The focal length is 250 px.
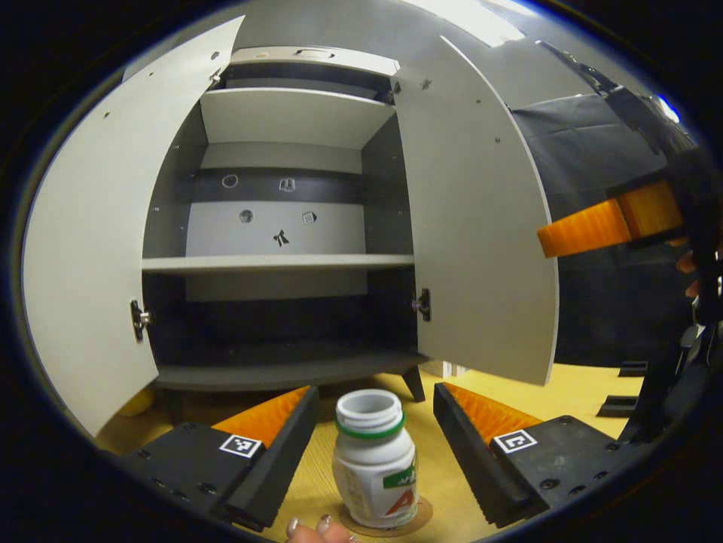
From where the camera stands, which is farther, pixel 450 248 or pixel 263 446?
pixel 450 248

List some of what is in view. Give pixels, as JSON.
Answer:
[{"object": "white bottle", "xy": [373, 461]}, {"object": "round coaster", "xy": [419, 519]}]

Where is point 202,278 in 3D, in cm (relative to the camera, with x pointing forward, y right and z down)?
(47.4, -37.2, 1.7)

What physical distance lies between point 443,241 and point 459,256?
0.041 metres

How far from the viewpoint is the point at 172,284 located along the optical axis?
14.83 inches

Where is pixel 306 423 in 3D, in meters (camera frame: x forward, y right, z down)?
(0.107, -0.032, 0.096)

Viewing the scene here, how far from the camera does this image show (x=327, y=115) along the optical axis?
49.7 cm

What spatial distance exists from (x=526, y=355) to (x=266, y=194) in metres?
0.662

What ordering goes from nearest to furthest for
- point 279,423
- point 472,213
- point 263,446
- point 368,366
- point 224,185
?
point 263,446 → point 279,423 → point 472,213 → point 368,366 → point 224,185

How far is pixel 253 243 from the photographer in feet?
1.835

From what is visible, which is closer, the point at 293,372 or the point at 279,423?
the point at 279,423

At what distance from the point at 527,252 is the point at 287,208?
0.558 metres

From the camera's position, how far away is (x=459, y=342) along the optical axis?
304 millimetres

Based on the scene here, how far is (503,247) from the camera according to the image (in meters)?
0.240

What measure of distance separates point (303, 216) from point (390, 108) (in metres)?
0.396

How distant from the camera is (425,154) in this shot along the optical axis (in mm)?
352

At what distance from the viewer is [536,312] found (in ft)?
0.661

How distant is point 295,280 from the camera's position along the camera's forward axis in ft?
1.814
